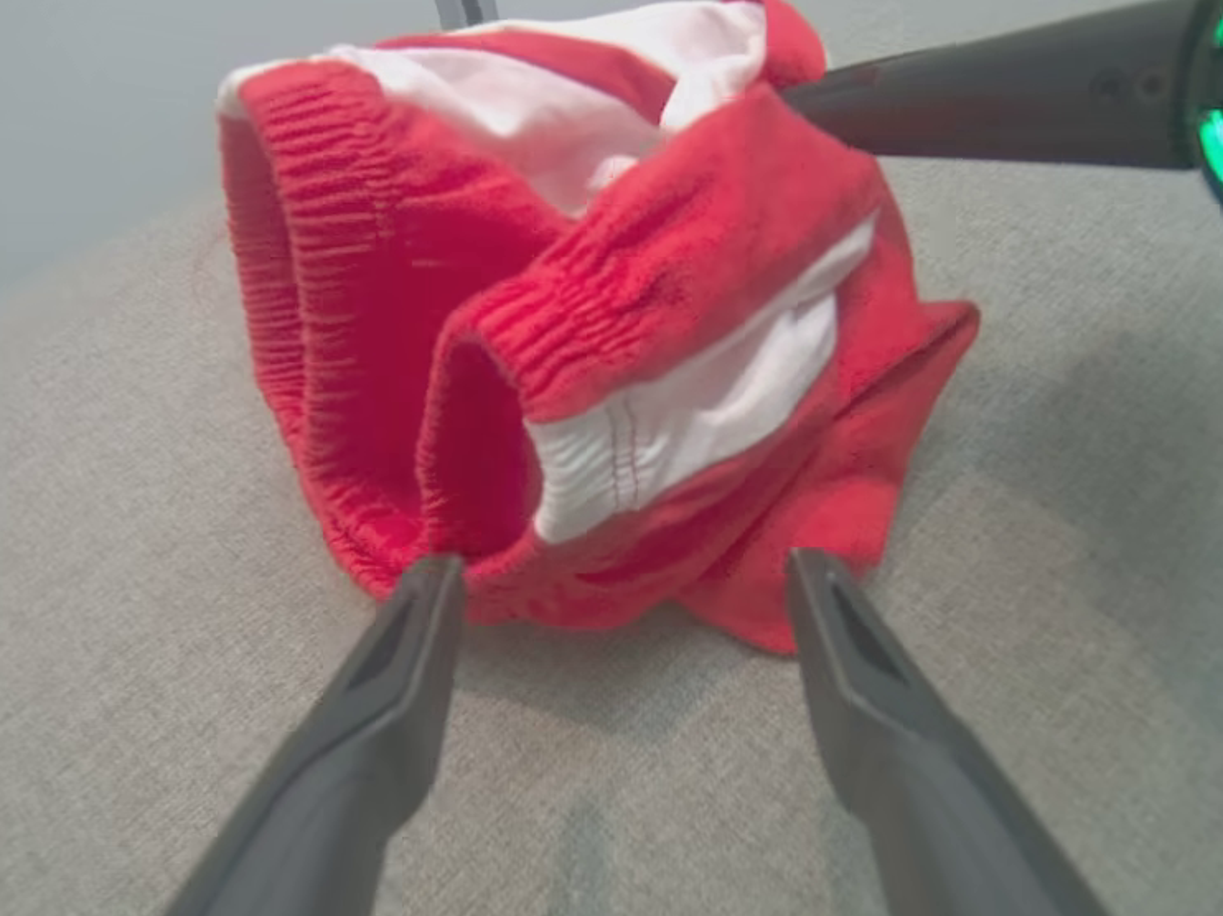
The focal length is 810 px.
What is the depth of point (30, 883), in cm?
14.4
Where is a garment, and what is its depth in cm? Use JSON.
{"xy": [590, 318], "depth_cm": 11.1}
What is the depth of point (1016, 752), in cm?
15.4
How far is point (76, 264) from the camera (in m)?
0.33
